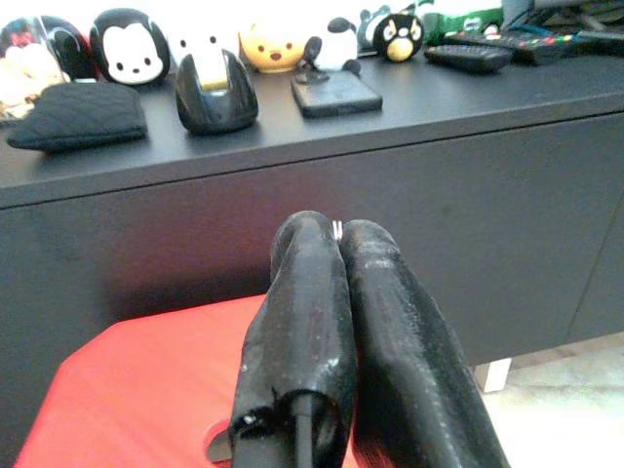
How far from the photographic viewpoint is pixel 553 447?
658 mm

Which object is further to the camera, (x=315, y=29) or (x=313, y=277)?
(x=315, y=29)

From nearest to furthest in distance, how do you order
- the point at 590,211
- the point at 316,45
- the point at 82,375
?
1. the point at 82,375
2. the point at 590,211
3. the point at 316,45

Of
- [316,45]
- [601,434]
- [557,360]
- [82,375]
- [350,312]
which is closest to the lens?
[350,312]

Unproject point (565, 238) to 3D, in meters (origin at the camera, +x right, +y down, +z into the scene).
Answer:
(0.277, 0.008, 0.423)

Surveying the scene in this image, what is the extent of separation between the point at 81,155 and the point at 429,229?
0.319 meters

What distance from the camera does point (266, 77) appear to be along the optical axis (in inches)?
21.30

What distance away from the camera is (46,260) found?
1.073 ft

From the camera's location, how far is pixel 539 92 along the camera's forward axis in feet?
1.197

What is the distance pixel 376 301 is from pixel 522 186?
371 mm

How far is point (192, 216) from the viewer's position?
13.01 inches

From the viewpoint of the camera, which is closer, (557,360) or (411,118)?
(411,118)

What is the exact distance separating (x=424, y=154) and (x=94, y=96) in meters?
0.333

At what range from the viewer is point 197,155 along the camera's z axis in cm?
31.0

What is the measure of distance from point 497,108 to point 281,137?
0.187 metres

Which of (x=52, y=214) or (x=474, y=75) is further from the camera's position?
(x=474, y=75)

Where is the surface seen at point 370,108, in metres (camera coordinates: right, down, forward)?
(0.056, -0.113, 0.365)

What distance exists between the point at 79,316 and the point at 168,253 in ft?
0.348

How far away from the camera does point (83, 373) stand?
0.957 feet

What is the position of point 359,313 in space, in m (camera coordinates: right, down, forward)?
(0.008, 0.013, 0.062)

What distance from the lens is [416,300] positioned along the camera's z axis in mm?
62

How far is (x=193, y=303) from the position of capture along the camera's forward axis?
37.2cm

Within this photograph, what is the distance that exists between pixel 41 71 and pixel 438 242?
0.490 meters
